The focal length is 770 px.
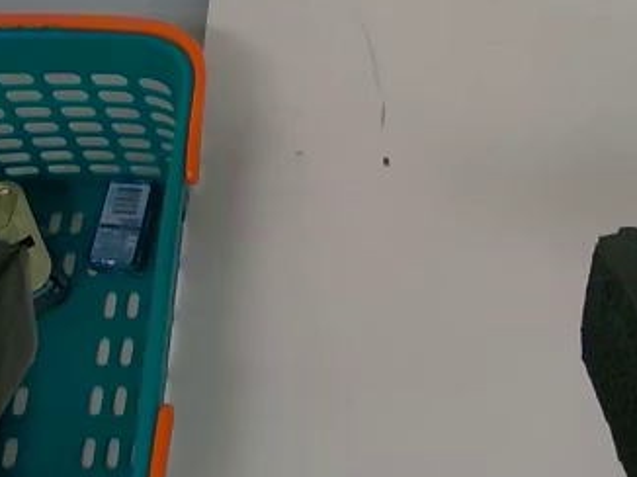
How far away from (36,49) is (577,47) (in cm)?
37.4

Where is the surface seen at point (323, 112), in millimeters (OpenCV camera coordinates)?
(4, -86, 513)

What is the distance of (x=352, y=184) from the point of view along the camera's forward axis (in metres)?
0.491

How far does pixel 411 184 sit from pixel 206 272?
14.0cm

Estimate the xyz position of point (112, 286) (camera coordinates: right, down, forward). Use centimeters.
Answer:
(-15.9, 3.6, 60.4)

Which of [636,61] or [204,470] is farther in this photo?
[636,61]

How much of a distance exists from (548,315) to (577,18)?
0.230 metres

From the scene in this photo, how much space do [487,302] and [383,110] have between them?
0.485ft

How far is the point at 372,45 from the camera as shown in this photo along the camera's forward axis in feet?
1.747

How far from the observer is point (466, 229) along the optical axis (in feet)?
1.562

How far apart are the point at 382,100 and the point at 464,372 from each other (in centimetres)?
19.0

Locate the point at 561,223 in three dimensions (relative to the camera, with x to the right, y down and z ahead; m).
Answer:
(0.154, -0.010, 0.476)

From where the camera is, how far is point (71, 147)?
0.608 meters

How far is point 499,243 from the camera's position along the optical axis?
18.57 inches

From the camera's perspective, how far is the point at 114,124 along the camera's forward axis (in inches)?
22.73

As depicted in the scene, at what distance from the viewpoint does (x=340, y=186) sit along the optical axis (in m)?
0.490

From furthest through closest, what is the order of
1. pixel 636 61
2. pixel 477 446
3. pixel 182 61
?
pixel 636 61 → pixel 182 61 → pixel 477 446

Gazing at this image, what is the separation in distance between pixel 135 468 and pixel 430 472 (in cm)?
15.6

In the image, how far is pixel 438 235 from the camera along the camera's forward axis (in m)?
0.475

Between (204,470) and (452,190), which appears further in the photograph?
(452,190)

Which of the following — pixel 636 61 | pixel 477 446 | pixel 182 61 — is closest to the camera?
pixel 477 446

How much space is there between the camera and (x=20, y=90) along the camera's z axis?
0.547 m

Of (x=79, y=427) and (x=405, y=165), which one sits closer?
(x=405, y=165)
